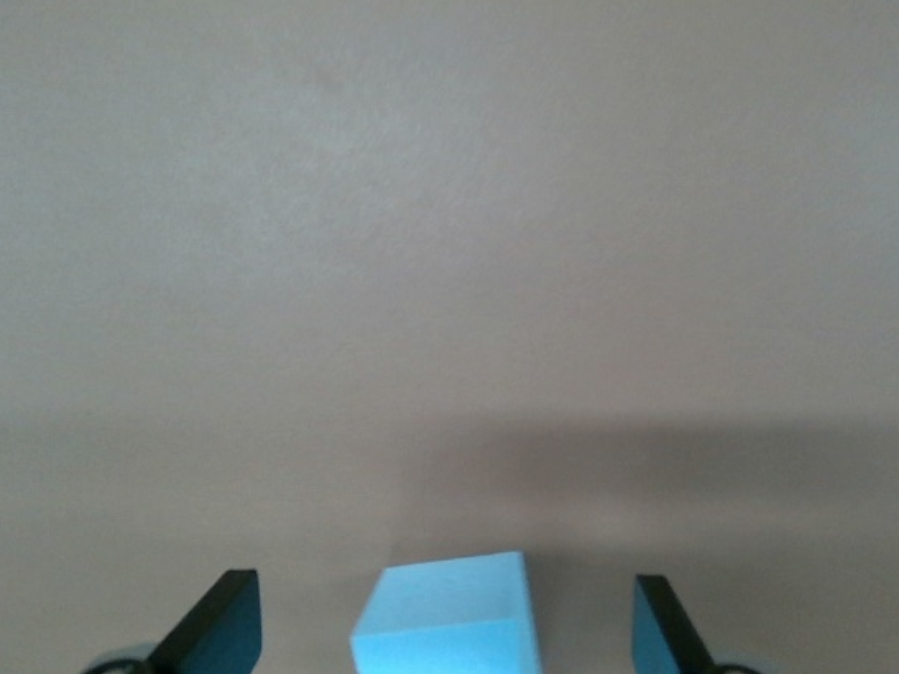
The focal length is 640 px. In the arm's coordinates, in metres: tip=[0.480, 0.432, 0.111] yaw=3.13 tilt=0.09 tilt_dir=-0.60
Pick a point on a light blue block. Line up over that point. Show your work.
Light blue block: pixel (444, 640)
Spot straight below the gripper: (487, 477)
Error right in the image ~ -0.011 m
Error up in the image ~ -0.044 m
Image right, in the arm's axes = (cos(yaw), sin(yaw)) = (cos(3.13), sin(3.13)) = (-1.000, 0.012)
Image up, in the arm's axes = (-sin(yaw), cos(yaw)) = (-0.012, -1.000)
Move = error right * image right + error up * image up = -0.011 * (-1.000, 0.012) + (-0.044) * (-0.012, -1.000) = (0.012, 0.044) m
New position = tip + move = (0.480, 0.432) + (0.012, 0.044) = (0.492, 0.476) m
Distance to move = sqrt(0.012**2 + 0.044**2) = 0.046 m
Lined up before the move (within 0.02 m)? 0.046 >= 0.02, so no
